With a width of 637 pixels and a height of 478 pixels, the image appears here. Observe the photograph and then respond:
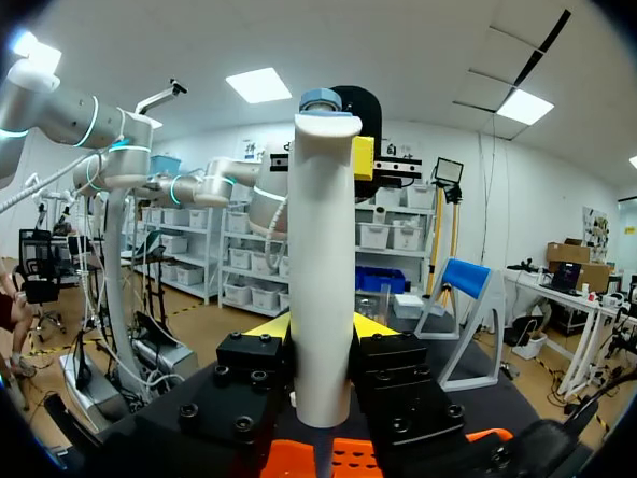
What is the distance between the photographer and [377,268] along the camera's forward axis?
102.64 inches

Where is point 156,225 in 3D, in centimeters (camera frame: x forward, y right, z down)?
(292.5, -256.2, -19.0)

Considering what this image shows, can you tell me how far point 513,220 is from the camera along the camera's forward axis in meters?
2.190

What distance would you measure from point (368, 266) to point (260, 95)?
2.454 m

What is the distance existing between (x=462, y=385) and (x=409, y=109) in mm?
2820

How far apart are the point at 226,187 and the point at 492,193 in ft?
9.946

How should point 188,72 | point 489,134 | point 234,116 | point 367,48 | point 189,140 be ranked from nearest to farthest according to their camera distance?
1. point 367,48
2. point 188,72
3. point 489,134
4. point 234,116
5. point 189,140

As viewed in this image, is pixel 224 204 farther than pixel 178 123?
No

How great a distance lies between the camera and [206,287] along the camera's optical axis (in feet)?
8.690

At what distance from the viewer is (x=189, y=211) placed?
2.701 metres

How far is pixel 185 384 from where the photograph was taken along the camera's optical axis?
30.9 cm

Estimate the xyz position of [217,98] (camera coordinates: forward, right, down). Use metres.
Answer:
(2.316, -1.315, -1.798)

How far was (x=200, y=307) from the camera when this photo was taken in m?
2.470

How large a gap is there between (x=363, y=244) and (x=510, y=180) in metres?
2.343

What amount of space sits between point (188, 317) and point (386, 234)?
7.469ft

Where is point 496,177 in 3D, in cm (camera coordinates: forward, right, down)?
(225.6, 237.2, -80.5)

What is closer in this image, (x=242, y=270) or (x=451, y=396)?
(x=451, y=396)

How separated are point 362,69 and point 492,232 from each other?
8.045ft

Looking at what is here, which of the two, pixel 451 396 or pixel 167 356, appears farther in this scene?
pixel 167 356

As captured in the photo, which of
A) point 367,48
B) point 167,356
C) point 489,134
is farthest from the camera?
point 489,134

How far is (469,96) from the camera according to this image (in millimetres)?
1646

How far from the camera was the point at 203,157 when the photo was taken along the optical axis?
3311mm

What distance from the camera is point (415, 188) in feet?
6.684
